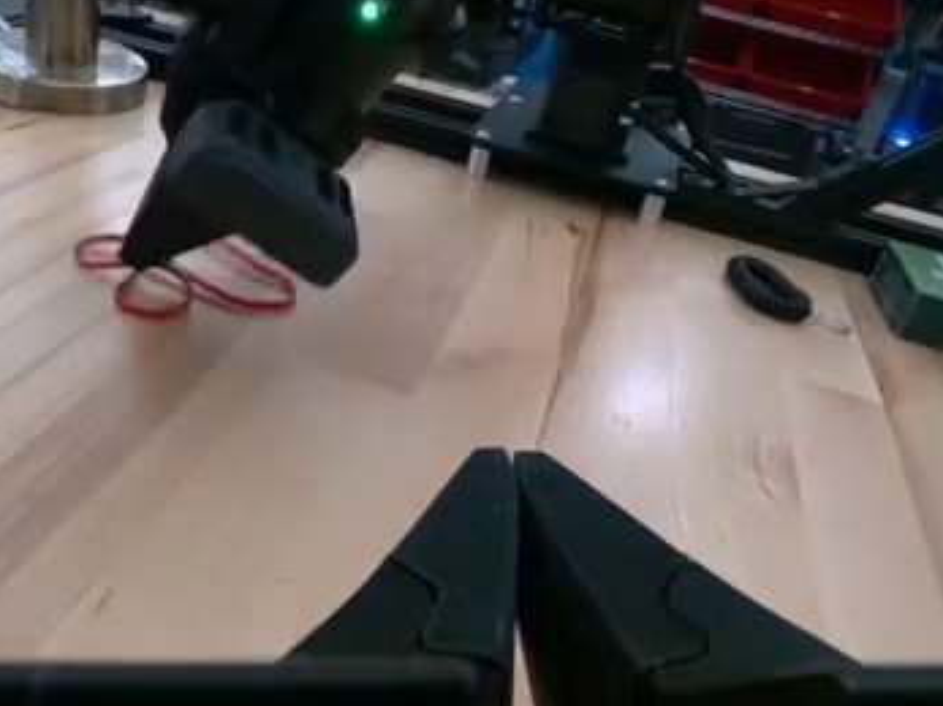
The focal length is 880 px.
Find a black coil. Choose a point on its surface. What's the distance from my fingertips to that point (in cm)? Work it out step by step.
Where the fingertips would meet: at (515, 498), depth ≈ 11.0 cm
Black coil: at (762, 283), depth ≈ 45.0 cm
Ahead = object depth - fingertip depth = 45.0 - 11.0 = 34.0 cm
Right of the fingertips ≈ 15.8 cm
Down from the fingertips ≈ -5.0 cm
Distance = sqrt(ahead^2 + right^2 + down^2) = sqrt(34.0^2 + 15.8^2 + (-5.0)^2) = 37.8 cm
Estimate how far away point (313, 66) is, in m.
0.28
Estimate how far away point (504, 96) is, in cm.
60.8
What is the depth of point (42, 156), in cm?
43.6
